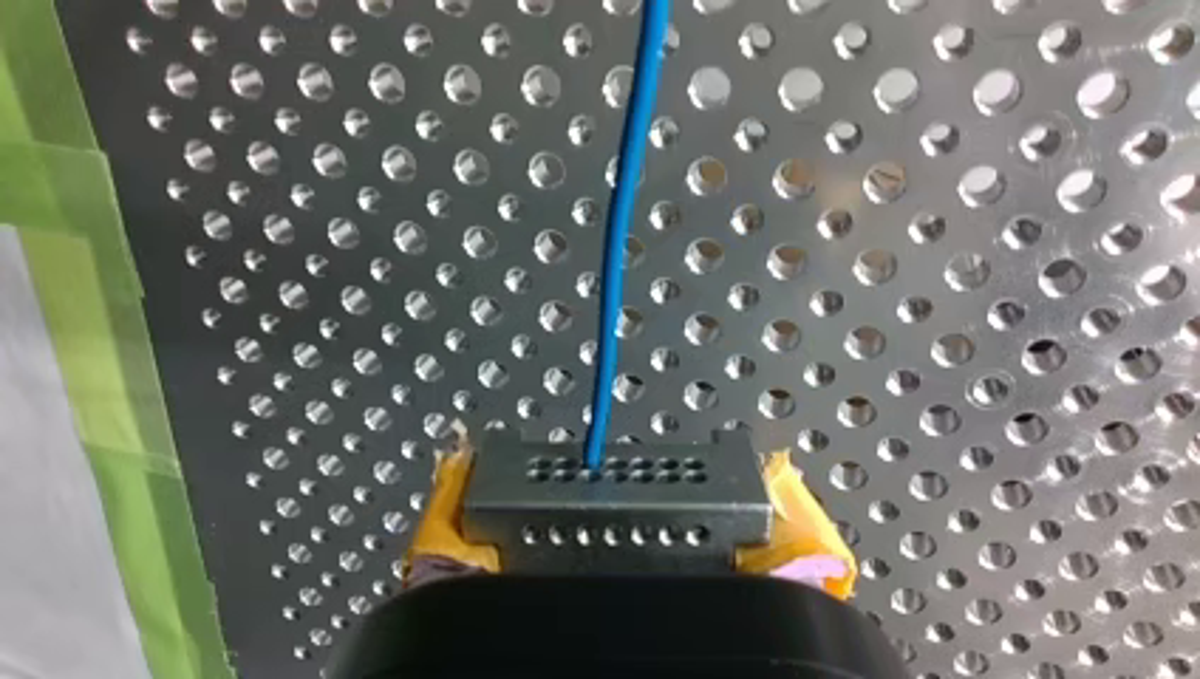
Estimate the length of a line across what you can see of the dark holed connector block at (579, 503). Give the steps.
Actual span: about 4.1 cm
Endpoints: (465, 503), (768, 503)
Apparent span = 768 - 465 = 303 px
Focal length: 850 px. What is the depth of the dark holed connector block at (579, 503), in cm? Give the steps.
Depth = focal length * actual span / apparent span = 850 * 4.1 / 303 = 11.5 cm
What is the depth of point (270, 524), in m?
0.30
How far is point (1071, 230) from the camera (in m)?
0.19
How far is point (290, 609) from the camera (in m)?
0.32
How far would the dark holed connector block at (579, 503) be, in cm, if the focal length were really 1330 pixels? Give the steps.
Depth = focal length * actual span / apparent span = 1330 * 4.1 / 303 = 18.0 cm
